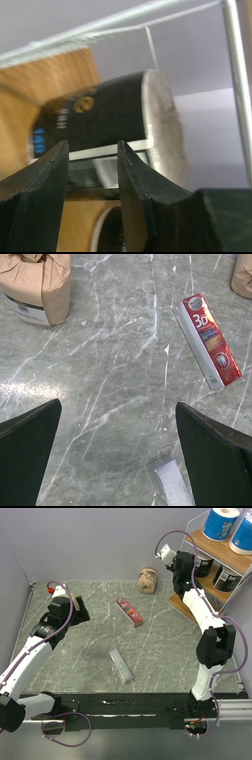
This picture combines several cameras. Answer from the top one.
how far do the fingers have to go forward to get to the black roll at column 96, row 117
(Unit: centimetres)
About 3.0 cm.
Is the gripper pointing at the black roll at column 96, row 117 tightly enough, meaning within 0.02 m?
yes
